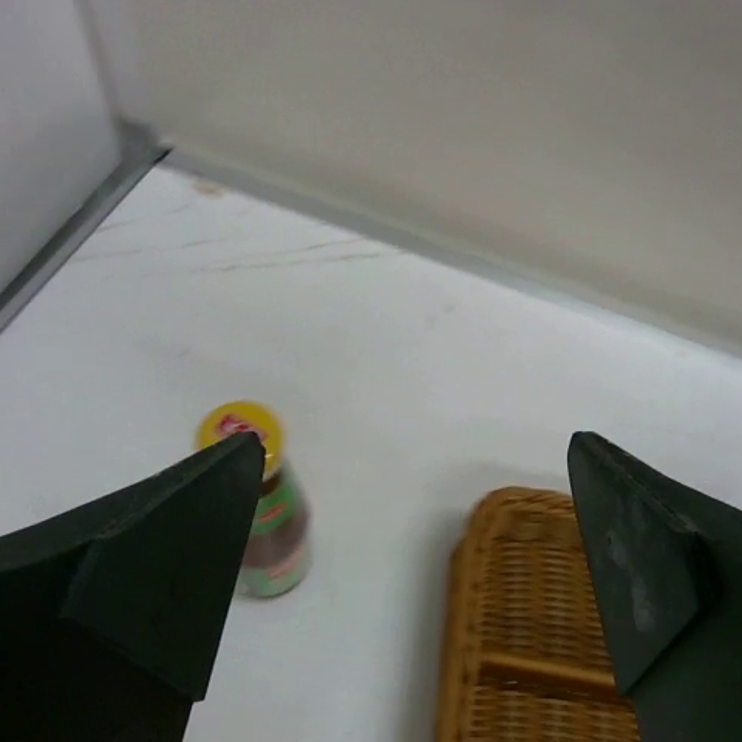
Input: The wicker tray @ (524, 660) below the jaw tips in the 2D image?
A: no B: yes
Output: B
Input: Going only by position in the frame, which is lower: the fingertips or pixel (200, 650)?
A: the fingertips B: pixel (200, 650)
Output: B
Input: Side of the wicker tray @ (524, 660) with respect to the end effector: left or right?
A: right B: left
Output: A
